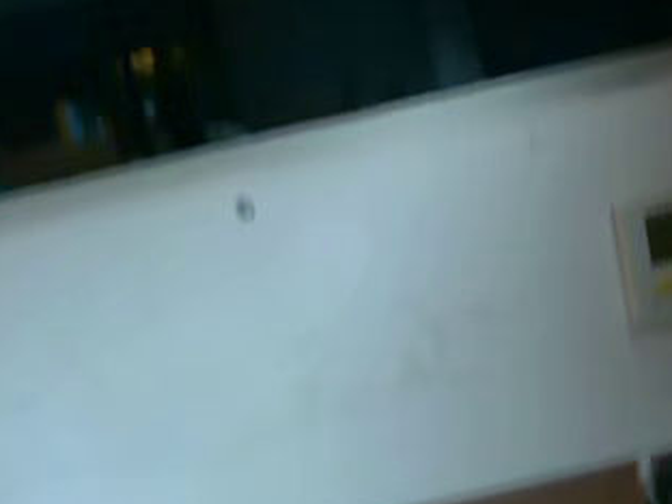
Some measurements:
What is the direct line distance between the surface at (617, 498) and the surface at (272, 272)? In inches, please. Answer in JSON. -> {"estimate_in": 15.1}
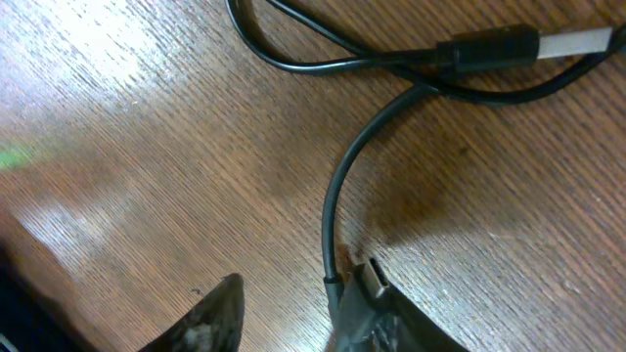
What is the direct line distance between the surface at (602, 163) and the surface at (227, 64)? In inches, please. Answer in JSON. -> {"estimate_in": 4.5}
